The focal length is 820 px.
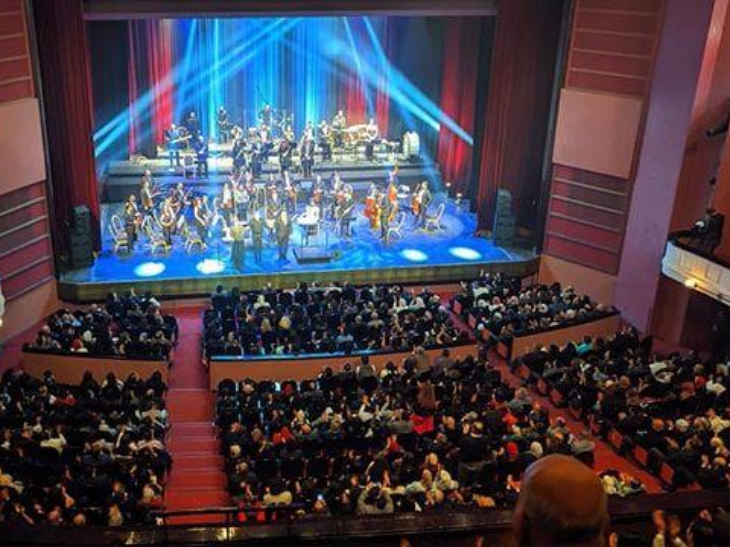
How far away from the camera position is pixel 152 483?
10042 millimetres

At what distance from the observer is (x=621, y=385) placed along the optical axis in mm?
12765

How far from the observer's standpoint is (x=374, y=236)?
787 inches

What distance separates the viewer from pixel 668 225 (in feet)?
53.5

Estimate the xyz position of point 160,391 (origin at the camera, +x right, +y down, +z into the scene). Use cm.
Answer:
(-315, 181, 1254)

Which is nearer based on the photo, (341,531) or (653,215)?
(341,531)

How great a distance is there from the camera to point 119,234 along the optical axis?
61.4 ft

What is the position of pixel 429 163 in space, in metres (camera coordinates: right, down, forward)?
(1.81, -3.10, 23.27)

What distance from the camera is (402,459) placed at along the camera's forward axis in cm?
1046

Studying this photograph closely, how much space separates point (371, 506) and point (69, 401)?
16.9 ft

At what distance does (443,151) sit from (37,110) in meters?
11.0

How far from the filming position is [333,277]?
18.2 m

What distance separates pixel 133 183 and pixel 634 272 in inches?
488

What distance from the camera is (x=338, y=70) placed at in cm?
2327

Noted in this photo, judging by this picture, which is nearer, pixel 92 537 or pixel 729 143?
pixel 92 537

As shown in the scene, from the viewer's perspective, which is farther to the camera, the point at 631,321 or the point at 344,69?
the point at 344,69

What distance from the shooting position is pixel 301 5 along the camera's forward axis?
1781 centimetres

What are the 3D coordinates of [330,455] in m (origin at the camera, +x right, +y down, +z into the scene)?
(-0.46, 2.42, 10.98)

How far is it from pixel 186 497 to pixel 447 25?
15.3 meters

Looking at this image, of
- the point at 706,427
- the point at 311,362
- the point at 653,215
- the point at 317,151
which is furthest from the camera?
the point at 317,151

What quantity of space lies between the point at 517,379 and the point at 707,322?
4291 mm

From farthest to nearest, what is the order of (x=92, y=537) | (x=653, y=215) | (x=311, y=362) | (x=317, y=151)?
(x=317, y=151)
(x=653, y=215)
(x=311, y=362)
(x=92, y=537)

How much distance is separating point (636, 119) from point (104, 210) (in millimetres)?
12709
